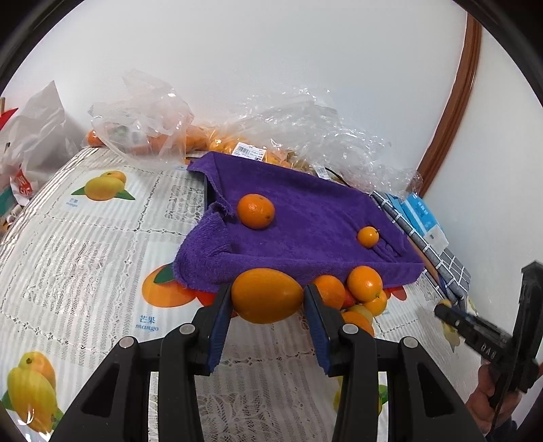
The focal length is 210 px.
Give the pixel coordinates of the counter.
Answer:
[85,244]

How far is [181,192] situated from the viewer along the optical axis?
9.72 inches

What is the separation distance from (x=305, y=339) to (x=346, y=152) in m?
0.456

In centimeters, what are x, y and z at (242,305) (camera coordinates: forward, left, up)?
(10.8, 1.4, -3.7)

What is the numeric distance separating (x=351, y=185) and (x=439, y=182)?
1.525 feet

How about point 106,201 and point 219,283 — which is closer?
point 219,283

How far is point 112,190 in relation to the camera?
19.8 cm

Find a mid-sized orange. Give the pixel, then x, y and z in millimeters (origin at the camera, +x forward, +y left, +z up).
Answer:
(255, 210), at (217, 14, 26)

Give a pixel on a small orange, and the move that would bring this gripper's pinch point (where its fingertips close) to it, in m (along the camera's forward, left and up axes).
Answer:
(367, 236), offset (0.150, -0.145, 0.034)

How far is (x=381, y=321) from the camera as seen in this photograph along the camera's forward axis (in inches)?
7.80

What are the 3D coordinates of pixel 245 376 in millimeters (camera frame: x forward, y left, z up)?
(117, 15, -94)

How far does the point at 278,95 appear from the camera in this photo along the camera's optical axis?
39.3 cm

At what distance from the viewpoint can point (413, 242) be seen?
335 mm

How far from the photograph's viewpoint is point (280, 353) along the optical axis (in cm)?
13.9

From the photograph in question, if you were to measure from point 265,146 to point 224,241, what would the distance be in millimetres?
295

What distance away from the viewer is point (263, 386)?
0.376ft

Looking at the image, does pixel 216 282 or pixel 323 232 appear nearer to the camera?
pixel 216 282

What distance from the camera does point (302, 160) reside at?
41.2cm

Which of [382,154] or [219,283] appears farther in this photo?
[382,154]

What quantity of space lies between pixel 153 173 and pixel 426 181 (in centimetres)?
84.1
